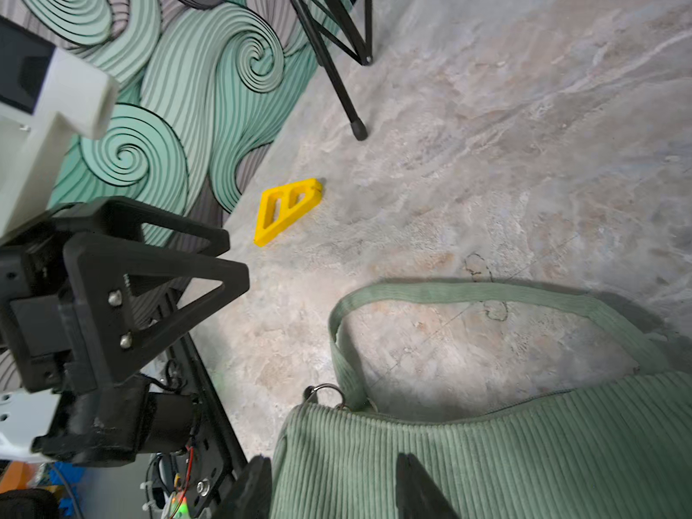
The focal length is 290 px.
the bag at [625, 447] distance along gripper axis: 0.023m
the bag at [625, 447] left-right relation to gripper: right
